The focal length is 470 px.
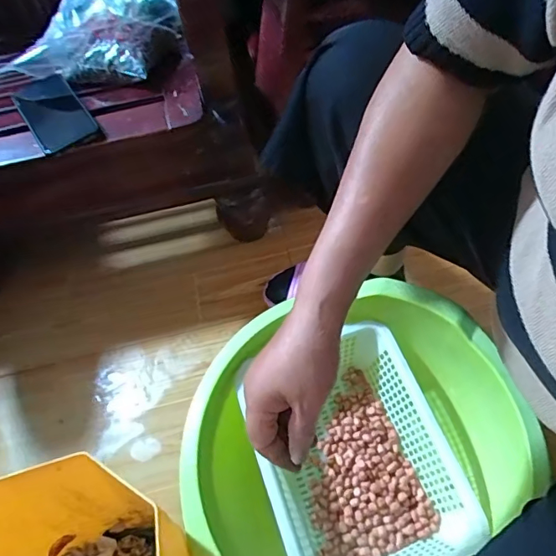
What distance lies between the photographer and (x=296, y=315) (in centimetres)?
36.4

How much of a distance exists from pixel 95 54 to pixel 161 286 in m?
0.41

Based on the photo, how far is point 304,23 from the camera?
70.8cm

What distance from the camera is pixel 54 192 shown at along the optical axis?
0.75 meters

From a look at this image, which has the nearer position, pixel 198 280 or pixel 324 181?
pixel 324 181

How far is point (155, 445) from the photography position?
0.72 metres

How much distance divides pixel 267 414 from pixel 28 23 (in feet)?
3.49

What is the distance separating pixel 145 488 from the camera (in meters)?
0.69

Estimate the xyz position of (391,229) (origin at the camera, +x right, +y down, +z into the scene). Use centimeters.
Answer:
(8.9, -3.8, 36.3)

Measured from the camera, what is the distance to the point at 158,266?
92.2 cm

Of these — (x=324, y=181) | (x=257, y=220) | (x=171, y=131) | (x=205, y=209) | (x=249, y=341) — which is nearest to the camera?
(x=324, y=181)

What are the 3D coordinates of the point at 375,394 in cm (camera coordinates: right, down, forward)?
(13.9, 16.5, 66.9)

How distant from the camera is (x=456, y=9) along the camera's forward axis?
269 millimetres

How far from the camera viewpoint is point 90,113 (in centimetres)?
67.9

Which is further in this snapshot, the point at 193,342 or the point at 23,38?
the point at 23,38

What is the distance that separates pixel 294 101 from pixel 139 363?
532 mm

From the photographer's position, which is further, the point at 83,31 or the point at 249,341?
the point at 83,31

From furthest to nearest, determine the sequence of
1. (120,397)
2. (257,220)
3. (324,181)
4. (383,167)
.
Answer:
(257,220)
(120,397)
(324,181)
(383,167)

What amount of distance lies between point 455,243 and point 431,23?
26.2cm

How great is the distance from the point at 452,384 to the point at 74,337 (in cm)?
63.3

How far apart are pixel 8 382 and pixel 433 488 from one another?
0.68m

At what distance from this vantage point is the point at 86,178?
29.08 inches

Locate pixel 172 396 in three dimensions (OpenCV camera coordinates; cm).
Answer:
(-16.5, 18.6, 76.4)
